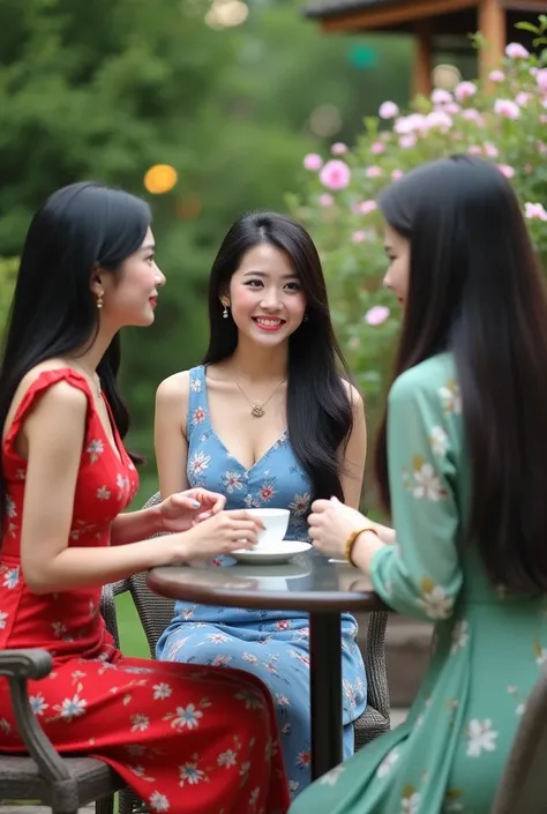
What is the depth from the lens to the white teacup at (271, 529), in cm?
286.5
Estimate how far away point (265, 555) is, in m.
2.857
